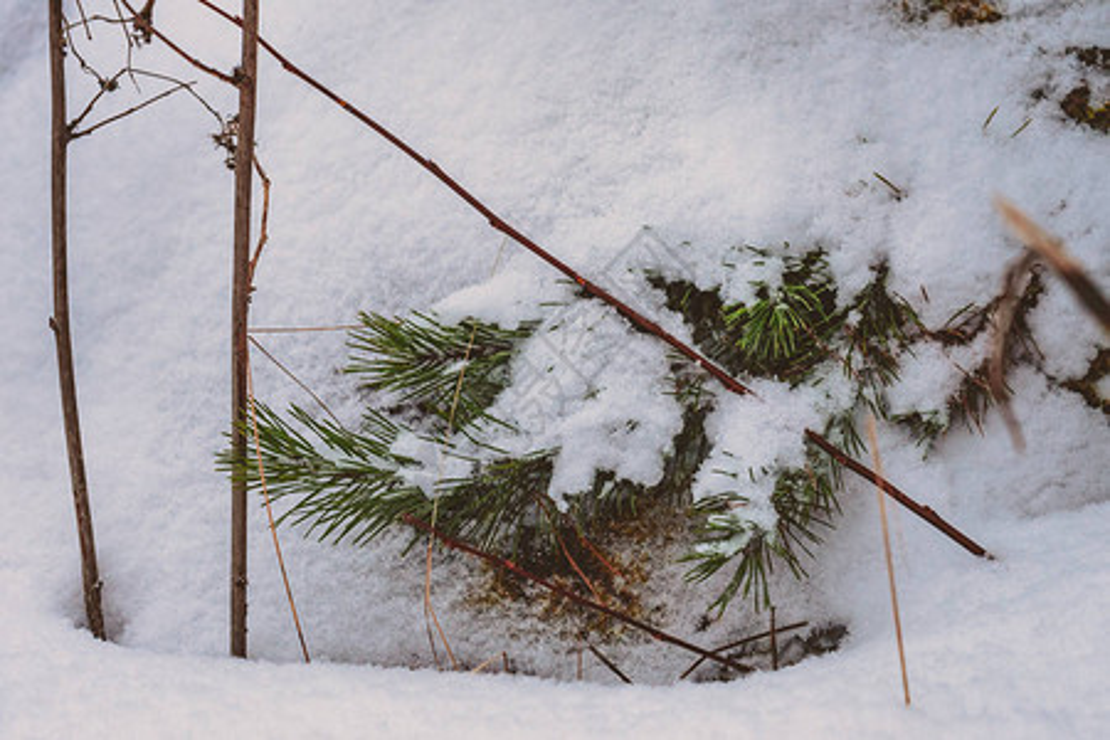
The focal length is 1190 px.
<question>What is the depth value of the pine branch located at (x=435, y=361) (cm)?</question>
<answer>74.5 cm</answer>
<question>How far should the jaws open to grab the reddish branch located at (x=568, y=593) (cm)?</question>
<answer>0.5 cm</answer>
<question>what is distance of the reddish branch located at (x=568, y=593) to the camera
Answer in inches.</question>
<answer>29.6 in</answer>
